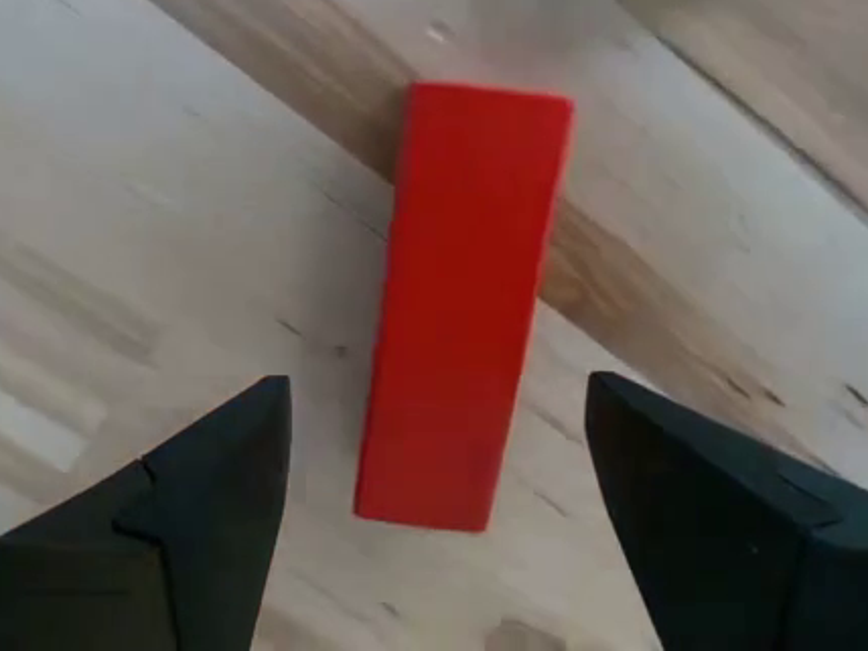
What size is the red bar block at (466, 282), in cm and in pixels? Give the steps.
Real span ~ 7.6 cm
Edges: (436, 529), (491, 88)
Apparent span = sqrt((491 - 436)**2 + (529 - 88)**2) = 444 px
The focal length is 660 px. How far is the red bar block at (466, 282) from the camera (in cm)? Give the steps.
Depth = focal length * real span / apparent span = 660 * 7.6 / 444 = 11.3 cm
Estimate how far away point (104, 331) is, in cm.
12.4
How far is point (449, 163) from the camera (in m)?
0.098
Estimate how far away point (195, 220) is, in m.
0.116
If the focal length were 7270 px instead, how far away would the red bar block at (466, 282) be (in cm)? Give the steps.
Depth = focal length * real span / apparent span = 7270 * 7.6 / 444 = 124.4 cm
